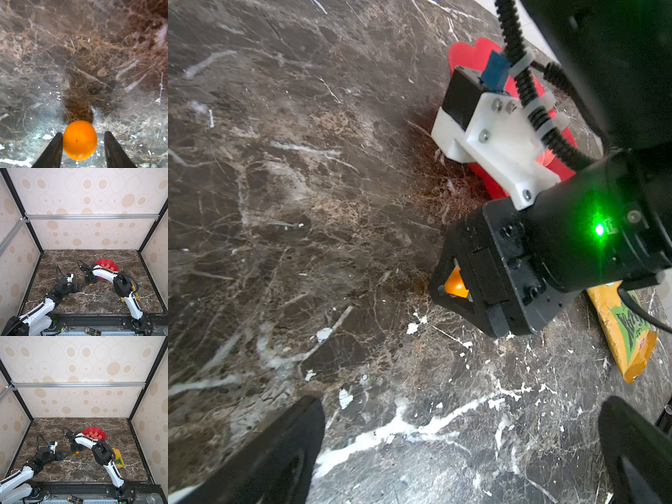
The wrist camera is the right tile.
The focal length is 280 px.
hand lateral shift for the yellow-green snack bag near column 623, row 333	9.1in right
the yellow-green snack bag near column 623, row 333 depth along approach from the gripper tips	9.6in
